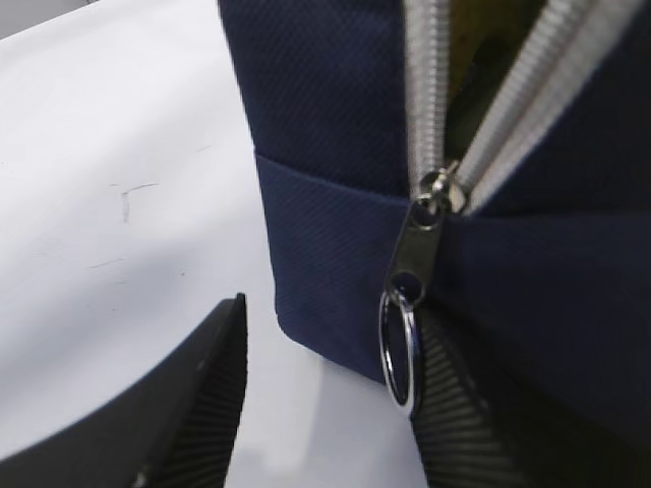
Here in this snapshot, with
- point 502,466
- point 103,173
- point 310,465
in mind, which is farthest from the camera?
point 103,173

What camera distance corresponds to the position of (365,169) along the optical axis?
0.342 ft

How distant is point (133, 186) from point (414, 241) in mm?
247

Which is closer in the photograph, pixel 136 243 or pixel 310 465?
pixel 310 465

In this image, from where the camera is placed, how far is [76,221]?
0.955 feet

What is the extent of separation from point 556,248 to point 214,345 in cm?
6.8

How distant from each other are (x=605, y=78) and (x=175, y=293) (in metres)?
0.207

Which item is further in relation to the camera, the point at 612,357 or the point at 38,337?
the point at 38,337

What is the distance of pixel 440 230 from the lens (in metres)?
0.101

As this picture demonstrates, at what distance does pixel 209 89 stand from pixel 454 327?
0.342 metres

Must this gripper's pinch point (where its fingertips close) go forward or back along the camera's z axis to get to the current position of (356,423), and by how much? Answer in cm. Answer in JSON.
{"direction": "forward", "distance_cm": 5.5}

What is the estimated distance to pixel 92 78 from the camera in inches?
17.72

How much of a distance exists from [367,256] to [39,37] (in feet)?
1.975

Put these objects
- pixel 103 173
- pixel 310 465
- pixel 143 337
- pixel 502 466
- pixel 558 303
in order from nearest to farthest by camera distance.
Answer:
1. pixel 502 466
2. pixel 558 303
3. pixel 310 465
4. pixel 143 337
5. pixel 103 173

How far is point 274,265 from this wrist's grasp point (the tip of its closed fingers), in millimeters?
37

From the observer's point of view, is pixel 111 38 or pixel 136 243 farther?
pixel 111 38

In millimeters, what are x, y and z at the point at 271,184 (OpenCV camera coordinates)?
(-14, -10, 124)

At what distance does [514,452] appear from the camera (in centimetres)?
6.2

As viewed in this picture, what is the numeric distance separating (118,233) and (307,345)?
0.499 ft

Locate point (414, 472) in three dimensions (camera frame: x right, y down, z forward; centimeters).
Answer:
(2.8, 7.9, 16.0)

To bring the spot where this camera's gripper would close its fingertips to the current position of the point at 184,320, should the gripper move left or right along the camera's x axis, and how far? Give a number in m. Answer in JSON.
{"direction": "left", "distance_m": 0.062}

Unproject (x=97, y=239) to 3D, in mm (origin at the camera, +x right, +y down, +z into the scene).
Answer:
(-126, 8, 274)

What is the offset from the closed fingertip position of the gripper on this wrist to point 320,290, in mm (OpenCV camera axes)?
(-1, -7, 21)

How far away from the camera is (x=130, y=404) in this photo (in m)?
0.075

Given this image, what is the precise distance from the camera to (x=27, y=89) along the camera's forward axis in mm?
458

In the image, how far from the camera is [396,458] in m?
0.164

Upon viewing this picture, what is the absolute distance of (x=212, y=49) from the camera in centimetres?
45.8
